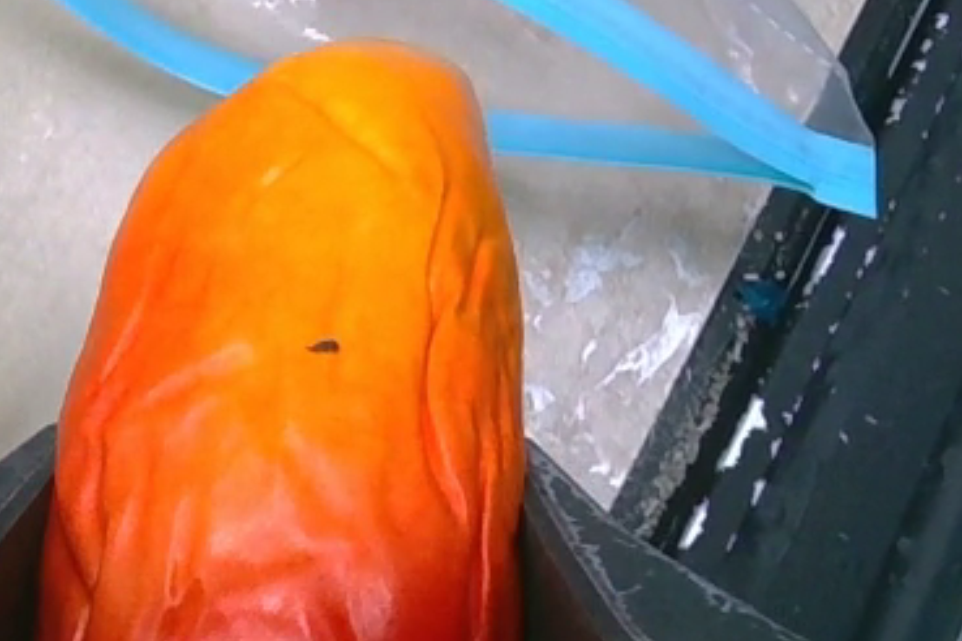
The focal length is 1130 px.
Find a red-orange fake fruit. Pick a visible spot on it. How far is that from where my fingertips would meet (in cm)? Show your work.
Where the fingertips would meet: pixel (294, 451), depth ~ 14.8 cm
Red-orange fake fruit: pixel (277, 613), depth ~ 10.0 cm
Forward = object depth - fingertip depth = 10.0 - 14.8 = -4.8 cm
Right of the fingertips ~ 0.1 cm
Down from the fingertips ~ 0.6 cm
Distance = sqrt(forward**2 + right**2 + down**2) = sqrt((-4.8)**2 + 0.1**2 + 0.6**2) = 4.8 cm
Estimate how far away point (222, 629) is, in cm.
9.9
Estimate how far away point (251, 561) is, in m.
0.102
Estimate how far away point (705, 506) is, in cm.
24.1
